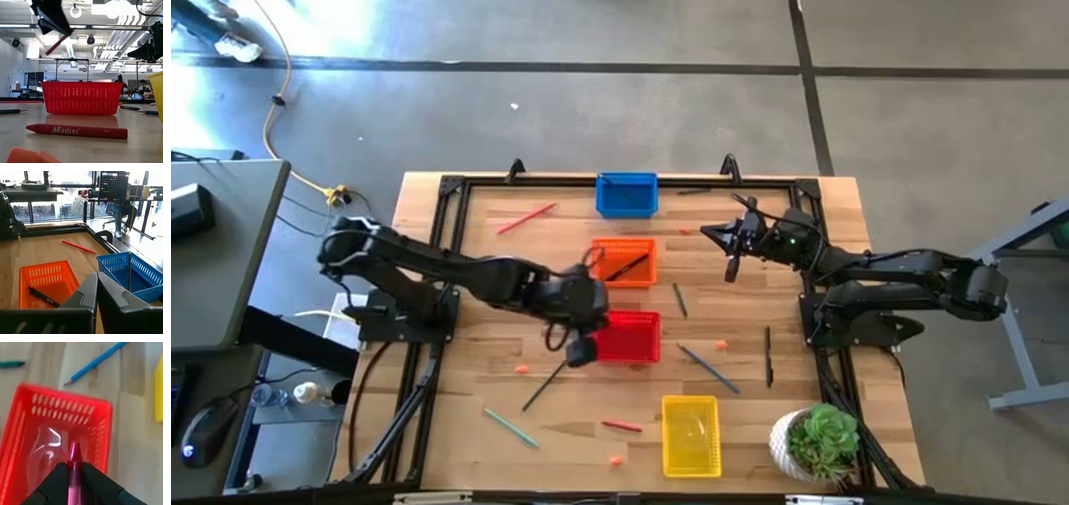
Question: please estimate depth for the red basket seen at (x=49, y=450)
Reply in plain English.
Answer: The camera sees the red basket seen at (x=49, y=450) at a depth of 27 centimeters.

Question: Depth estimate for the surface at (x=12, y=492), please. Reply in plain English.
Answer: Seen from the camera, the surface at (x=12, y=492) lies at a depth of 24 centimeters.

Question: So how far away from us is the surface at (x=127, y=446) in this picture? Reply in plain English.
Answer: The scene depth at the surface at (x=127, y=446) is 30 centimeters.

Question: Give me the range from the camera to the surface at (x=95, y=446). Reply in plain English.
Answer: In this image, the depth of the surface at (x=95, y=446) is roughly 26 centimeters.

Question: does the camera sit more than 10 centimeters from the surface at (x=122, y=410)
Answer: Yes.

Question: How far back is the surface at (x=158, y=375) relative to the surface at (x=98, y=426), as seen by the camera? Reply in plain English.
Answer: Behind the surface at (x=98, y=426), at a greater camera distance, sits the surface at (x=158, y=375), by 7 centimeters.

